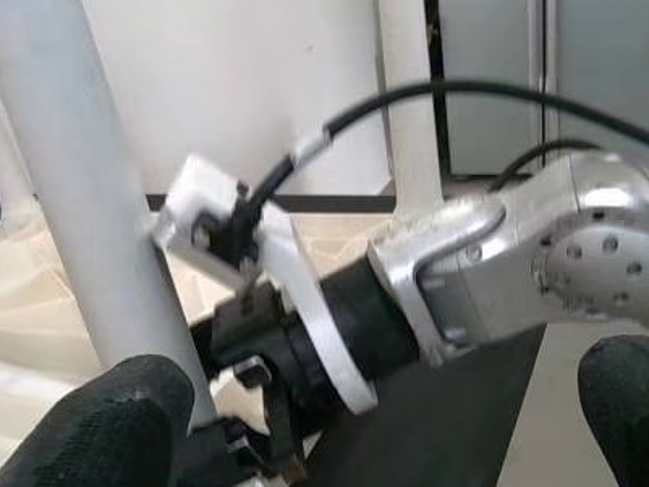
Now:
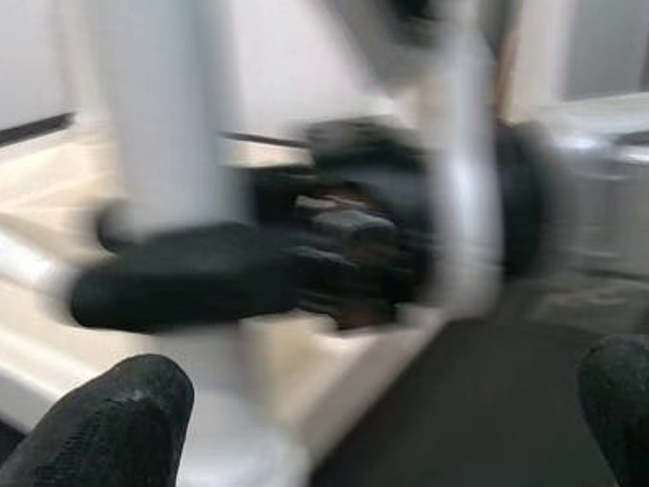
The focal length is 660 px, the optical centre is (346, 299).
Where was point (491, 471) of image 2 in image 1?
[406, 451]
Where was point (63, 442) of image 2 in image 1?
on the gripper
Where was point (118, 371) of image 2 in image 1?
on the gripper
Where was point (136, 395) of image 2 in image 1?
on the gripper
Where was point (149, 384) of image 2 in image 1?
on the gripper
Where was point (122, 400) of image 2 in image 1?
on the gripper
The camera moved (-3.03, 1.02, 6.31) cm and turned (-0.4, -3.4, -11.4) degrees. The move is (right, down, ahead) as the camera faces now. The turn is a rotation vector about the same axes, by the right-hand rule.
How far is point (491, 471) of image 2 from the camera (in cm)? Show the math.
Same point in image 1: (406, 451)
Lens distortion: small
With the camera's turn undone = (406, 451) rotated by (0.4, 3.4, 11.4) degrees = (414, 460)
Shift in x = 414 - 491 = -77 px
Pixels from centre = 414 - 346 = 68 px
Depth = (focal length * move right - pixels from centre * move ahead) / shift = (660 * (-3.03) - 68 * 6.31) / (-77) = (-1999.8 - 429.08) / (-77) = -2428.88 / (-77) = 31.5 cm
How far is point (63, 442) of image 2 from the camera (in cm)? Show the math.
Same point in image 1: it moves with the camera, so can't triangulate
Depth: about 7.2 cm
